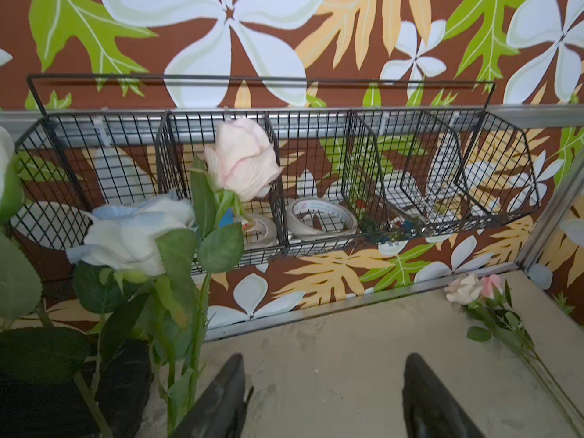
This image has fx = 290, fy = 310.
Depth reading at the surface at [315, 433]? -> 45.9 cm.
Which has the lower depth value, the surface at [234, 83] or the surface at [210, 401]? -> The surface at [210, 401].
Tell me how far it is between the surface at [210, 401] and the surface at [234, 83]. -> 34.4 cm.
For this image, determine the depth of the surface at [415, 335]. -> 57.7 cm.
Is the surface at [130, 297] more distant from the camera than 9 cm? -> Yes.
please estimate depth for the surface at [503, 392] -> 49.2 cm.
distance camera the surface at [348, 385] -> 51.1 cm.
